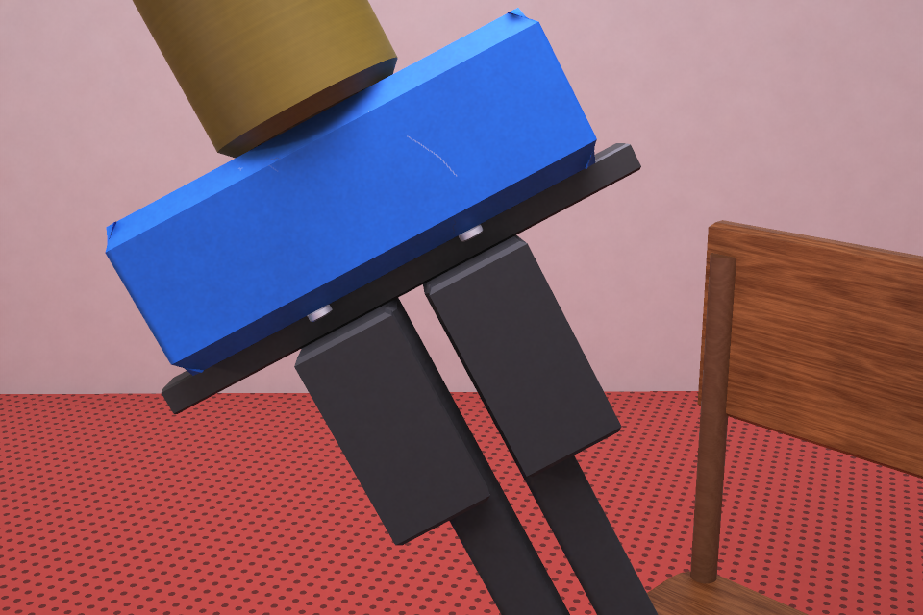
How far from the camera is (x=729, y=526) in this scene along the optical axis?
2212 millimetres

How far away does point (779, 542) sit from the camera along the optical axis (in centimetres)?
214.8

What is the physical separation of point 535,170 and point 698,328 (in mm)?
2710

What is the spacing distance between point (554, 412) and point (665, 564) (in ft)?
6.40

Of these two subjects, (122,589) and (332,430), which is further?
(122,589)

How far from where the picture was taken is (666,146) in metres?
2.71

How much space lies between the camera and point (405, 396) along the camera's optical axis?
215 mm

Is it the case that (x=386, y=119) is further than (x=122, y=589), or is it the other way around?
(x=122, y=589)

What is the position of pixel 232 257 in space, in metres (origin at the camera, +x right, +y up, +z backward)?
(-0.044, 0.010, -0.211)

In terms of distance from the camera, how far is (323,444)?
260.5 centimetres

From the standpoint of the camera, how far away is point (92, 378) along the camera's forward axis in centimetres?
291.3

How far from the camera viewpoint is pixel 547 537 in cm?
217.5

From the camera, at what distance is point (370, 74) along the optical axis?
0.684 feet

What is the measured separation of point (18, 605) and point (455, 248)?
6.524 feet

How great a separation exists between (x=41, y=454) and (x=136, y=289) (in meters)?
2.56

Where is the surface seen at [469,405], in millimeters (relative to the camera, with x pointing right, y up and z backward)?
(21, -255, -2822)

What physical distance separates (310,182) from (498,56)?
43mm

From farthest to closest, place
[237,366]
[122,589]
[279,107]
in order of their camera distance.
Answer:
[122,589] > [237,366] > [279,107]

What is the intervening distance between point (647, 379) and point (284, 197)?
2.75m

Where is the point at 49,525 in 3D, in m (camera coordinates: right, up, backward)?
(-0.847, -0.448, -2.242)

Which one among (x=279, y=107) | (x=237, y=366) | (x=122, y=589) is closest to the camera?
(x=279, y=107)

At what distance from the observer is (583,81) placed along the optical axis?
2.66 m
